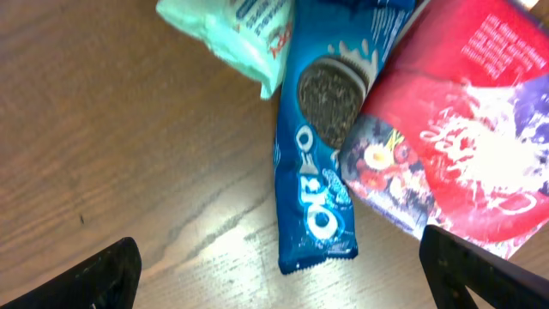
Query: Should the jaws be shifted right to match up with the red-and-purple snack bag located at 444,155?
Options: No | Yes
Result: Yes
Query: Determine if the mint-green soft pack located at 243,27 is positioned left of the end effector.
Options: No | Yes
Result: Yes
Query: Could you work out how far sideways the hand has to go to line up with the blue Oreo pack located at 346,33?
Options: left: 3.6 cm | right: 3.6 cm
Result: right: 3.6 cm
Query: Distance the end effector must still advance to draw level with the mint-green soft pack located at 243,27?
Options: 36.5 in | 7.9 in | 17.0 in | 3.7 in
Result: 3.7 in
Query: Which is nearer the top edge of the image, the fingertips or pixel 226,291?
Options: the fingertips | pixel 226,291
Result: the fingertips
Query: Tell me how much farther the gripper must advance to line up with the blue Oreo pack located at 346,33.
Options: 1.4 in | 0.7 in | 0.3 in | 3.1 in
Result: 3.1 in
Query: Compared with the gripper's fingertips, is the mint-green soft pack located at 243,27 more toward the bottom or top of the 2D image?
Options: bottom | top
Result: top
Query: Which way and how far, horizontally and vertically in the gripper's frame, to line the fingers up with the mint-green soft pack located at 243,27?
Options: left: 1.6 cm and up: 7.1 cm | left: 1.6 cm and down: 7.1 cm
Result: left: 1.6 cm and up: 7.1 cm
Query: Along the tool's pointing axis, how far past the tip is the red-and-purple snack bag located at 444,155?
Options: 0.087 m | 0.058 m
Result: 0.058 m
